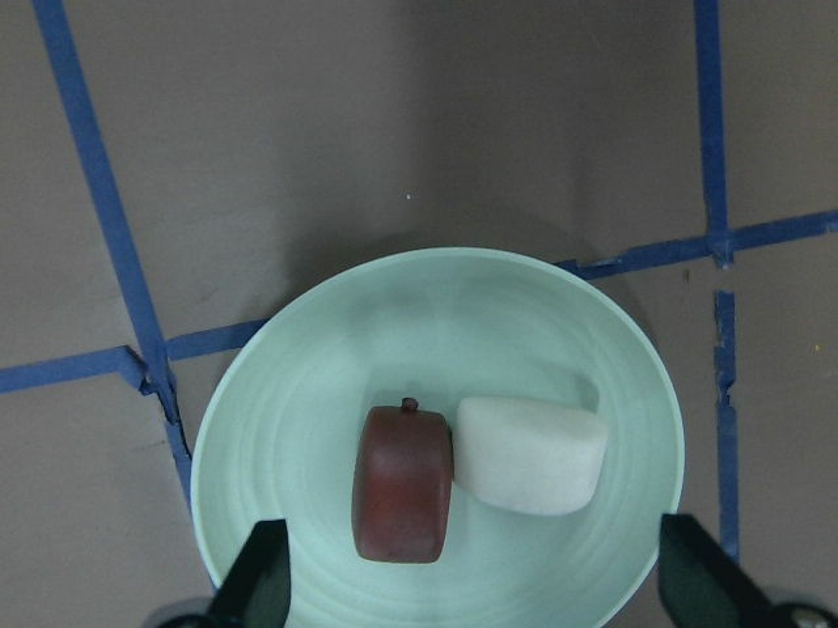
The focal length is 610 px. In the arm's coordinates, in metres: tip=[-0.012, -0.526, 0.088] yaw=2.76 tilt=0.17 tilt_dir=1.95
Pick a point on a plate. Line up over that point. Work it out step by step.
Plate: at (435, 326)
Spot straight below the gripper: (431, 416)
Error right in the picture ≈ 0.004 m
Error up in the picture ≈ 0.032 m
Picture right, in the arm's axes = (cos(yaw), sin(yaw)) = (cos(2.76), sin(2.76)) = (-0.928, 0.372)
Picture up, in the arm's axes = (-sin(yaw), cos(yaw)) = (-0.372, -0.928)
Move = error right × picture right + error up × picture up = 0.004 × (-0.928, 0.372) + 0.032 × (-0.372, -0.928) = (-0.016, -0.028) m
Goal = tip + move = (-0.012, -0.526) + (-0.016, -0.028) = (-0.028, -0.554) m
Distance to move = √((-0.016)² + (-0.028)²) = 0.032 m
Lined up before moving (within 0.02 m)? 0.032 ≥ 0.02, so no
